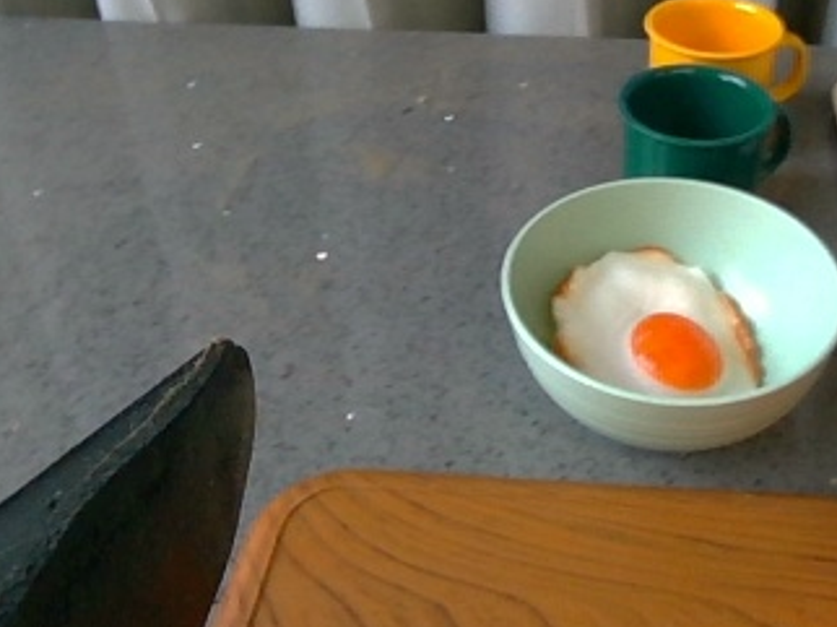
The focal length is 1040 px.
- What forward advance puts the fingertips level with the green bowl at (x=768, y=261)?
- 28.2 cm
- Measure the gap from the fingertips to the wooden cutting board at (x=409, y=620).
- 25.9 cm
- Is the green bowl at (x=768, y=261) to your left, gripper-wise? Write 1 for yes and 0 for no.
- 0
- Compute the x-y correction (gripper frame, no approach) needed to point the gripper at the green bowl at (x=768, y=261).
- 7.7 cm to the right, then 18.8 cm down
